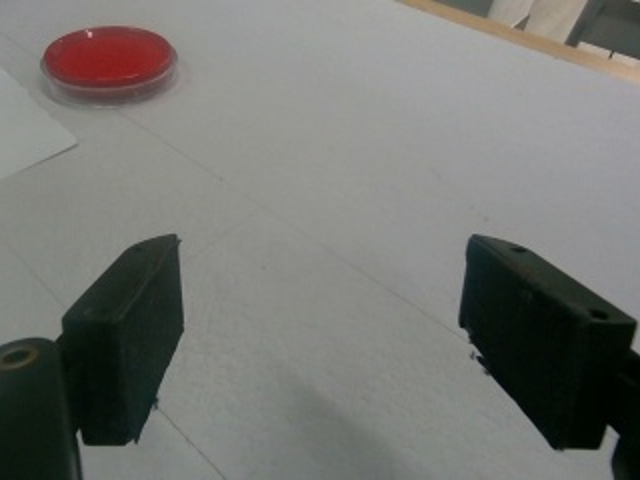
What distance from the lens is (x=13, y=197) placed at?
0.607 feet

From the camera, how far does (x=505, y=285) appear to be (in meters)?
0.088

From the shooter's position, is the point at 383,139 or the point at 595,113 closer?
the point at 383,139

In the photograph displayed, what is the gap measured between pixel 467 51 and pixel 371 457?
32.0 centimetres

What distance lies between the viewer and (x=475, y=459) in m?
0.138

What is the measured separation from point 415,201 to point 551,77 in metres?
0.198

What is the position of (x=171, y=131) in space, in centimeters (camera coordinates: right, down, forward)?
(-8.2, -6.0, 23.3)

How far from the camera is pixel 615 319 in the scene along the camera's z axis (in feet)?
0.227

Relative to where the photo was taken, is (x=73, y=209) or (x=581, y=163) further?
(x=581, y=163)

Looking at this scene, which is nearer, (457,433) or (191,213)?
(457,433)

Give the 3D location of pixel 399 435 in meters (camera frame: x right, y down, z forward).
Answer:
(0.025, 0.062, 0.139)

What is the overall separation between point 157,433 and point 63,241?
0.093 m

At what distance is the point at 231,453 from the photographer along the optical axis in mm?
128

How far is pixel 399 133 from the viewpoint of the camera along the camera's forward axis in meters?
0.259

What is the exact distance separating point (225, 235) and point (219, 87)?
129mm

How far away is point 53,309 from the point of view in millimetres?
151

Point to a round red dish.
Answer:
(109,59)

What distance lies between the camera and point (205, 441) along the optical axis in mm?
129
